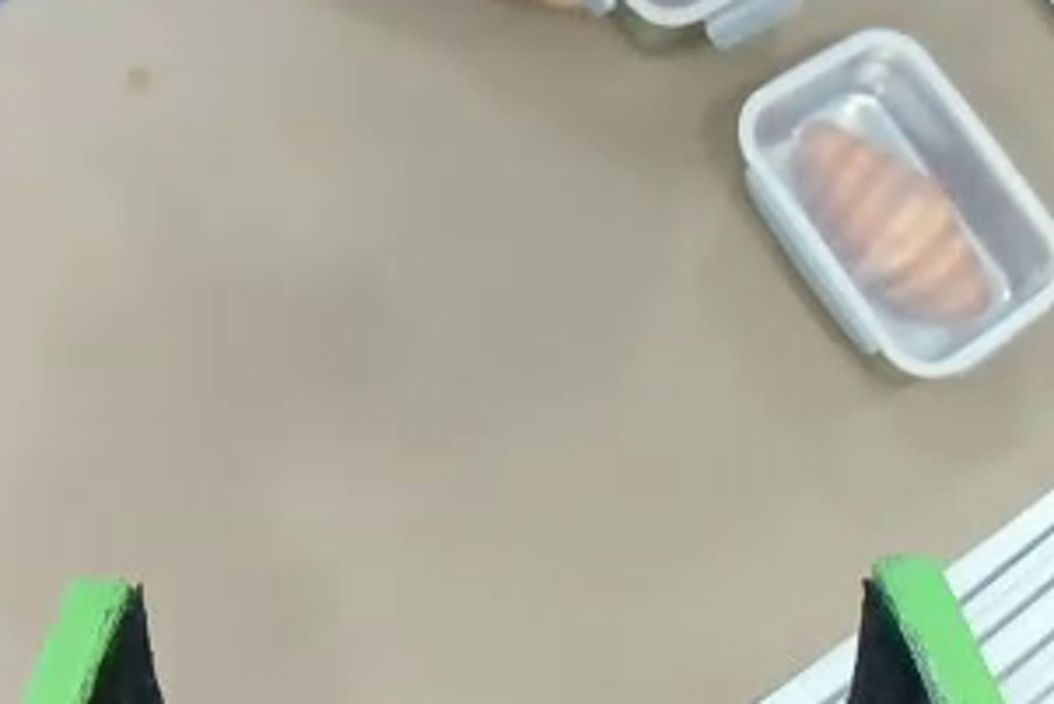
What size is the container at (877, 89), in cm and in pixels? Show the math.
Real size ≈ 19.8 cm
Opposite edges: (795, 66), (1002, 349)
Size in the image = √((1002 - 795)² + (349 - 66)²) = 351 px
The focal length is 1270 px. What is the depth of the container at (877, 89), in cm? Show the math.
Depth = focal length × real size / size in the image = 1270 × 19.8 / 351 = 71.6 cm
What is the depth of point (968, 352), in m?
0.656
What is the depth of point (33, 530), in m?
0.665
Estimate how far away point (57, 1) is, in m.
0.772
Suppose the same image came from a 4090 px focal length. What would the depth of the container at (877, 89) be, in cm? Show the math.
Depth = focal length × real size / size in the image = 4090 × 19.8 / 351 = 230.7 cm
